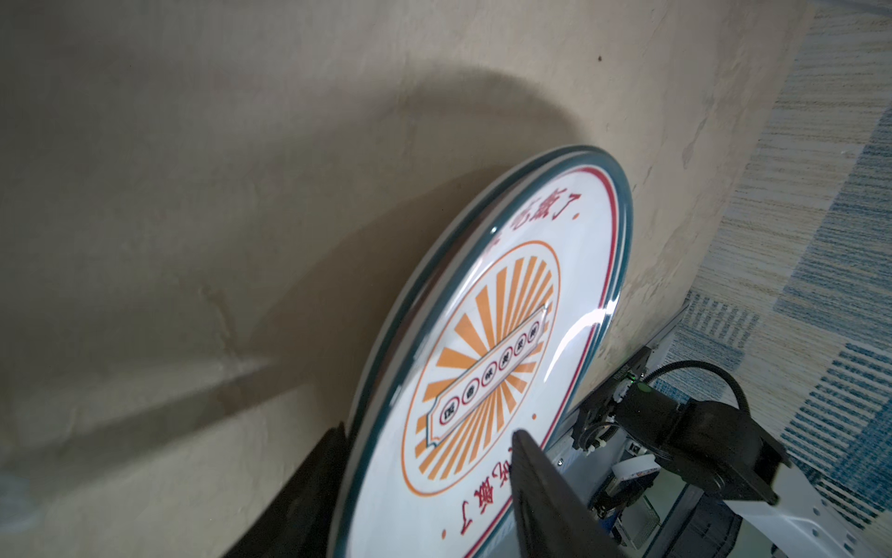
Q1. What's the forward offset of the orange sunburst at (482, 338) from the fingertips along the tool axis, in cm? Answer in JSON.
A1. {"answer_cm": 4.4}

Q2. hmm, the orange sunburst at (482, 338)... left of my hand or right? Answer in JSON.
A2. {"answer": "right"}

